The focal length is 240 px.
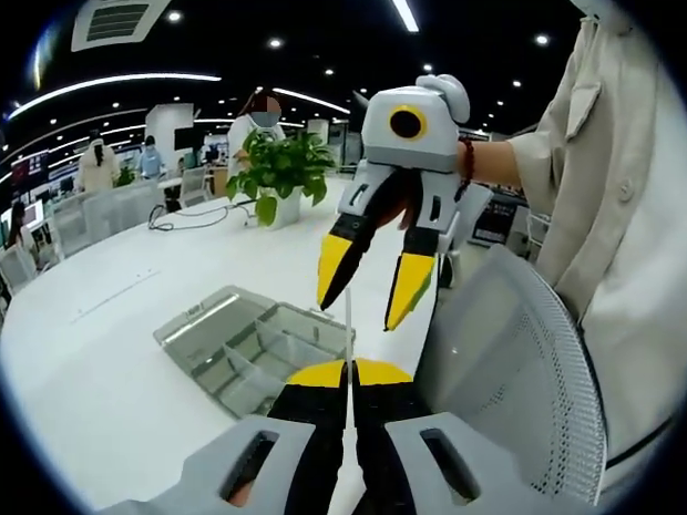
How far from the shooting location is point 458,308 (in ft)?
0.986

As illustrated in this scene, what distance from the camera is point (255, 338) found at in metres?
0.269

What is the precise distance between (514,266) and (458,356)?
12.7 centimetres

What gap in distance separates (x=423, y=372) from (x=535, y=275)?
19.3 centimetres

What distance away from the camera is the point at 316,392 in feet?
0.252

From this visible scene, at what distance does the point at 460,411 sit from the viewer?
17.8cm

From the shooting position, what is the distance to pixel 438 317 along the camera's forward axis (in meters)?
0.344

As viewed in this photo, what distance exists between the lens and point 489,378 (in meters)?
0.173

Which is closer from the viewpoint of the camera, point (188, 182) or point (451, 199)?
point (451, 199)

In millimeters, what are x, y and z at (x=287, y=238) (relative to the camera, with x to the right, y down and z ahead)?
(-156, -53, 640)

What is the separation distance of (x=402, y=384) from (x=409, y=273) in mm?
71

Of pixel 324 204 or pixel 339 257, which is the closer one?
pixel 339 257

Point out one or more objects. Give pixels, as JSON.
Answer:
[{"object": "thin clear divider", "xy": [350, 330]}, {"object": "open clear plastic box", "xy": [226, 359]}]

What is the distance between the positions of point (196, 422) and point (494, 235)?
10.705 feet

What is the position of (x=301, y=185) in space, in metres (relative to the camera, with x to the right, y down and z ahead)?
(-0.130, -0.225, 0.699)

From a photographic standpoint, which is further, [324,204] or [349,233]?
[324,204]

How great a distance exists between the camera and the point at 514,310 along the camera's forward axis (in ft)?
0.625

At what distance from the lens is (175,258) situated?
0.494 metres
